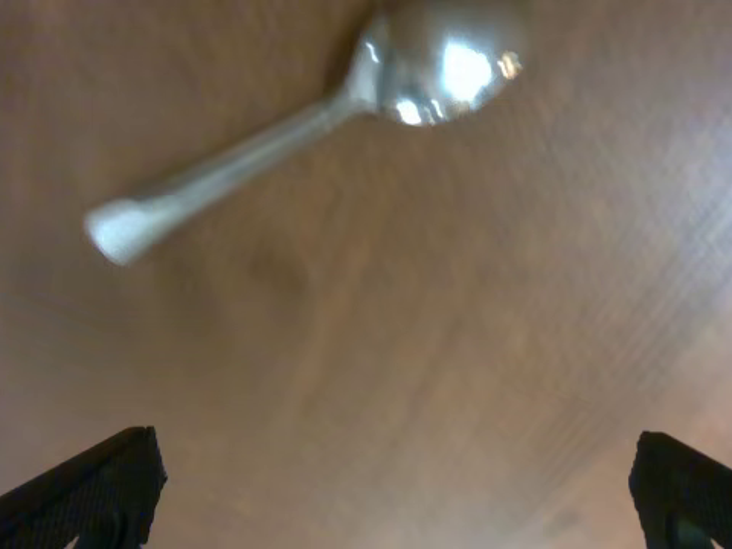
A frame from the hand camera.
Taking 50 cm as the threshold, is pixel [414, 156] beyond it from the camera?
no
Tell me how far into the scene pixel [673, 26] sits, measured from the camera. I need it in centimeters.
Roughly 16 cm from the viewpoint.
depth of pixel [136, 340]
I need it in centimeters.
It's about 22 cm away.
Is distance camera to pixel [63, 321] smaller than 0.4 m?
yes
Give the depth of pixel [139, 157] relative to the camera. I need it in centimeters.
20 cm or so.
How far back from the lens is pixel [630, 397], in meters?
Around 0.20 m.
